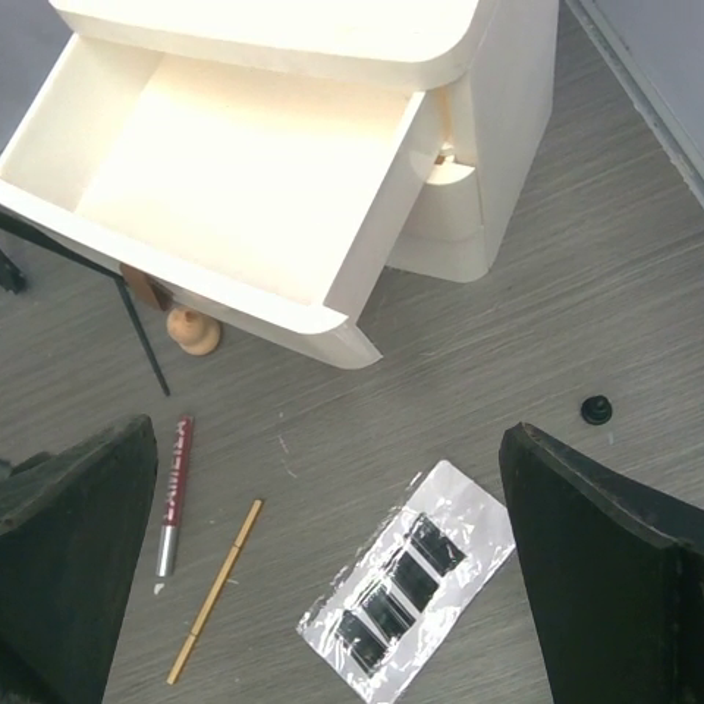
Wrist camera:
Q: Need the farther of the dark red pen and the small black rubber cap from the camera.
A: The dark red pen
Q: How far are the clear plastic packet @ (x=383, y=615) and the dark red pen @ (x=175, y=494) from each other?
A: Around 19.3 cm
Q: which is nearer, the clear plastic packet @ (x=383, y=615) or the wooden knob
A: The clear plastic packet
